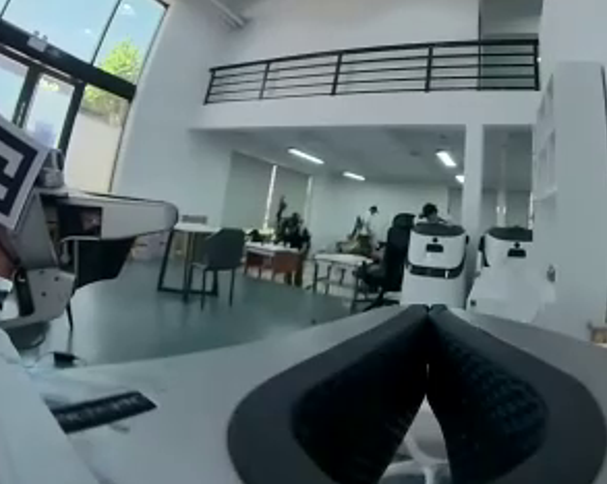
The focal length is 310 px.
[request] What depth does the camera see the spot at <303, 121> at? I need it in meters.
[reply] 4.586 meters or so.
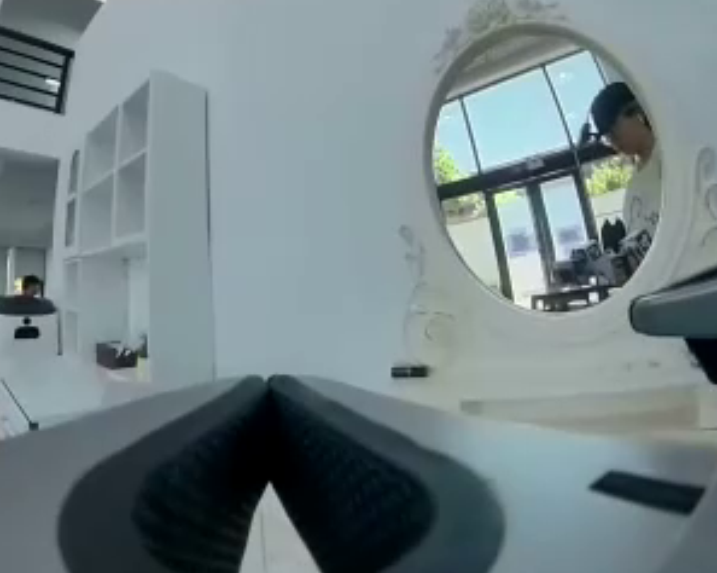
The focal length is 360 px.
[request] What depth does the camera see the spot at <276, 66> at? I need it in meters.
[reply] 1.017 meters or so.
